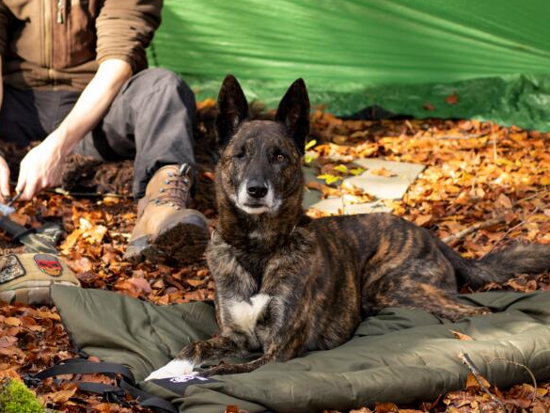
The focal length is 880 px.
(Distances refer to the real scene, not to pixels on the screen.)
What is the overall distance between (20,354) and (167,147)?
1.85m

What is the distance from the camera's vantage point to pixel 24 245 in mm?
4842

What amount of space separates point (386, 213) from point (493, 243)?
98cm

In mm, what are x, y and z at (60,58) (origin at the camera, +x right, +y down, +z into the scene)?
(-1364, -940, 5648)

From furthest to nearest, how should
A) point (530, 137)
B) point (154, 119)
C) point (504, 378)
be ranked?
point (530, 137)
point (154, 119)
point (504, 378)

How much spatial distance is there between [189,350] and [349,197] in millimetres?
2465

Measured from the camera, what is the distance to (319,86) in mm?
7658

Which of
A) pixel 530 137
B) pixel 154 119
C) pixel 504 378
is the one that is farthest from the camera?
pixel 530 137

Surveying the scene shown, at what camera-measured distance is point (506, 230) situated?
5321 millimetres

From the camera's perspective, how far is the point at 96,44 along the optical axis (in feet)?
18.6

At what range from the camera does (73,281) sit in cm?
441

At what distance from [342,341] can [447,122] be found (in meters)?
3.65

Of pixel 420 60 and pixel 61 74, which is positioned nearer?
pixel 61 74

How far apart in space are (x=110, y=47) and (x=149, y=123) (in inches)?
21.4

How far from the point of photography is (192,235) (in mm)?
4701

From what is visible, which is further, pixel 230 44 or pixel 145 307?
pixel 230 44

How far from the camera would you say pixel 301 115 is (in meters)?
4.05

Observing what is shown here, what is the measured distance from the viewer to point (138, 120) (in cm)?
531

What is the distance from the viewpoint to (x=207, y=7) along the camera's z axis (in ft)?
24.4

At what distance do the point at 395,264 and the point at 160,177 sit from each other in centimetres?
146

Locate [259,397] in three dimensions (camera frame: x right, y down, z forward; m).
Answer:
(-0.05, 0.69, 3.21)

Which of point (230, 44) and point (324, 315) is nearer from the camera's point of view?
point (324, 315)

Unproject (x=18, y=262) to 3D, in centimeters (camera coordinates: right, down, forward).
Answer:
(-124, 27, 429)
